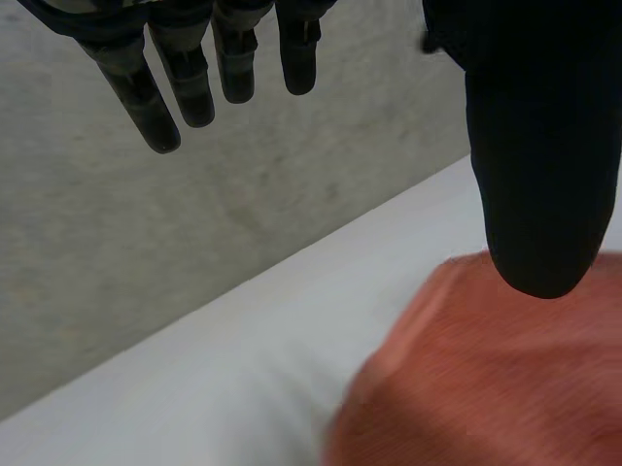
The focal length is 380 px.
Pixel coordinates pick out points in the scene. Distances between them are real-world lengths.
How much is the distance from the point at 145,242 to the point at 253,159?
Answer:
22.4 cm
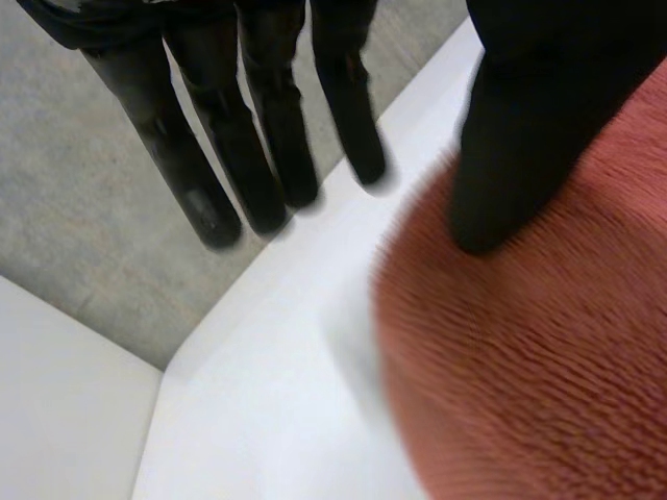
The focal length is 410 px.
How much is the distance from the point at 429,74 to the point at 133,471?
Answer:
56.1 cm
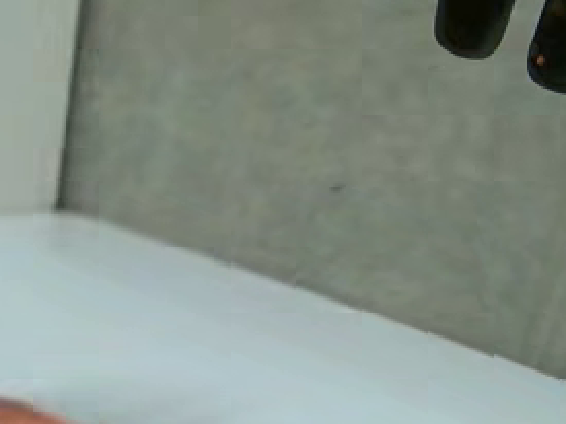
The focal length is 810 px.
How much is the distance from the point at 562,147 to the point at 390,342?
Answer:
20.1 cm
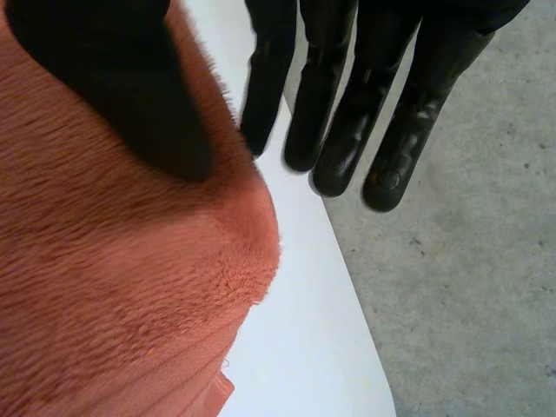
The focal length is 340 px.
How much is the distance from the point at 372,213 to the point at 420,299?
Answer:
13.9 cm
